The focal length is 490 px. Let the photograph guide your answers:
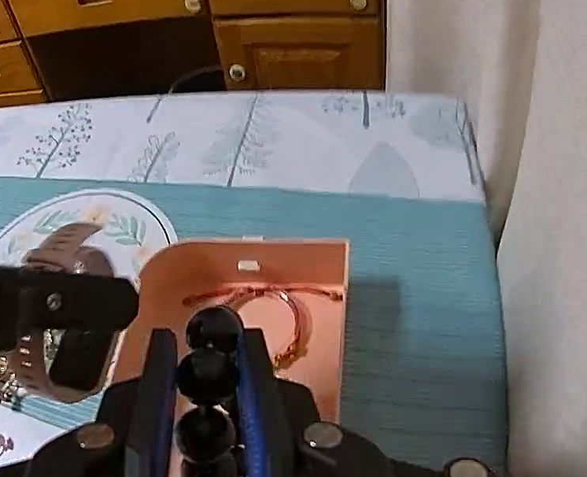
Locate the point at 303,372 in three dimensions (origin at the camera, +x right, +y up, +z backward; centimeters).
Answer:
(0.8, -8.4, -29.6)

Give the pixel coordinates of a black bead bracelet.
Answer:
(212, 430)

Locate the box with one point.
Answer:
[330, 360]

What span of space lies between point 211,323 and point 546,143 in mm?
186

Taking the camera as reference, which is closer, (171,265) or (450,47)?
(171,265)

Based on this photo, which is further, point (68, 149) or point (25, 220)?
point (68, 149)

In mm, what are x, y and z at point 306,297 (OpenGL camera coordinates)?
(9, -40, -331)

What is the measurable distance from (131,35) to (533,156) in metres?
1.193

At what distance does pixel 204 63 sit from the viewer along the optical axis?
1.287 metres

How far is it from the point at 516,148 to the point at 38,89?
1.139 metres

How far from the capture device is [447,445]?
260mm

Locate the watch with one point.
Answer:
[65,261]

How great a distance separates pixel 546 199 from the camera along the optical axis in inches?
8.63

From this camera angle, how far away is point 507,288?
303 millimetres

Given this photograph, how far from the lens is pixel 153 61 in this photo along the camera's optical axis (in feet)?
4.231

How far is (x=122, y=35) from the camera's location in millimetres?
1166

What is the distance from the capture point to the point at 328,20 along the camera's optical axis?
855 mm

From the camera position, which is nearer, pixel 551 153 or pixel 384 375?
pixel 551 153

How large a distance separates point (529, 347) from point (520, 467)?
2.70 inches

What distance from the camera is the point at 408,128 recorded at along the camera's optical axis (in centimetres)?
44.1
